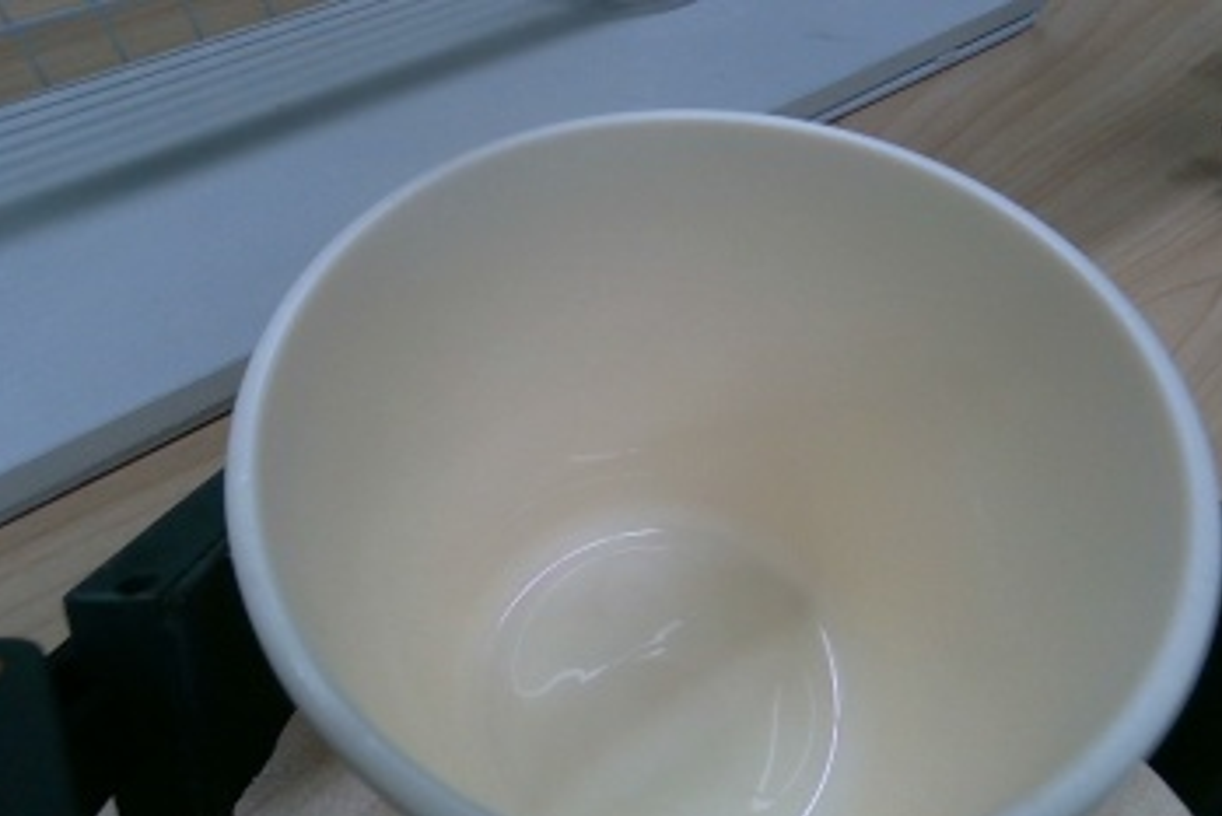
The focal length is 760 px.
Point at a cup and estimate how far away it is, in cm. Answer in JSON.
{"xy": [733, 457], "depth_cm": 12.3}
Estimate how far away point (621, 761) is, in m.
0.108
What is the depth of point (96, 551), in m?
0.158
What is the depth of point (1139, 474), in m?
0.070
